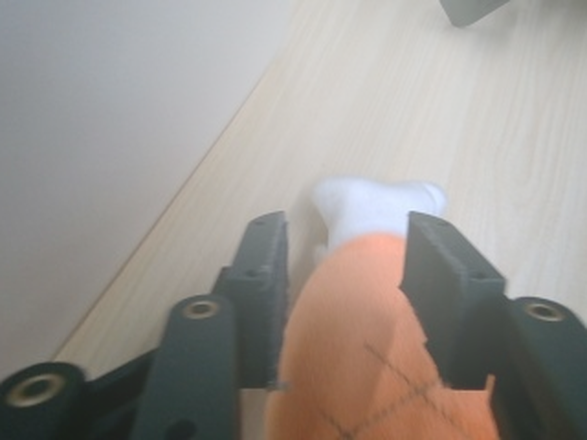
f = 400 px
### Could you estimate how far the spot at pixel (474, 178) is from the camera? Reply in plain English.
About 192 mm.

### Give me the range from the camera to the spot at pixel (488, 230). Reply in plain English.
The camera is 180 mm from the spot at pixel (488, 230).

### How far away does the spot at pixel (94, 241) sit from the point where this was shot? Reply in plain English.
It's roughly 140 mm from the lens.

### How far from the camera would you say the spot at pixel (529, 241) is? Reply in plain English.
That's 179 mm.

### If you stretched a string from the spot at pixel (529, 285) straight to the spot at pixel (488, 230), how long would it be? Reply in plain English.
Around 29 mm.

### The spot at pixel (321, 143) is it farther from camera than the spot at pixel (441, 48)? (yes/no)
No.

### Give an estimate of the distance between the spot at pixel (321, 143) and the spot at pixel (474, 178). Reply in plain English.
About 77 mm.

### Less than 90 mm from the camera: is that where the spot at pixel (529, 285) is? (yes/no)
No.

